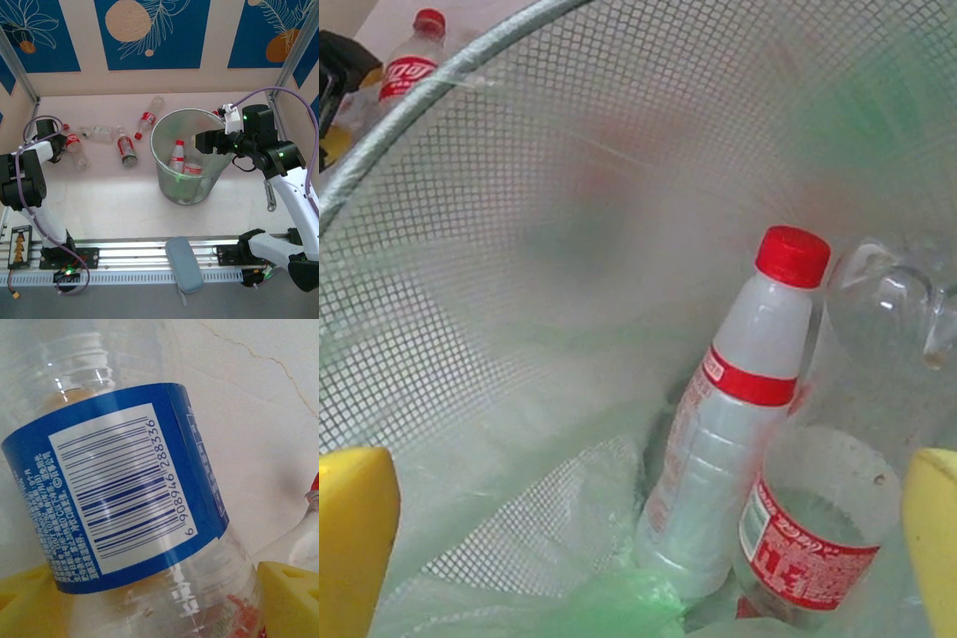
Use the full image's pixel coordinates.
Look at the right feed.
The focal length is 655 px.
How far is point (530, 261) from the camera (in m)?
0.27
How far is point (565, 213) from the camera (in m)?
0.27
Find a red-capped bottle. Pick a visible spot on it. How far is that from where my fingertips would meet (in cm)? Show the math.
Where the fingertips would meet: at (650, 480), depth ≈ 9.4 cm
Red-capped bottle: at (736, 414), depth ≈ 30.0 cm
Ahead = object depth - fingertip depth = 30.0 - 9.4 = 20.6 cm
Right of the fingertips ≈ 4.2 cm
Down from the fingertips ≈ 4.3 cm
Straight-line distance = sqrt(ahead^2 + right^2 + down^2) = sqrt(20.6^2 + 4.2^2 + 4.3^2) = 21.5 cm
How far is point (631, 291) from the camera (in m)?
0.31
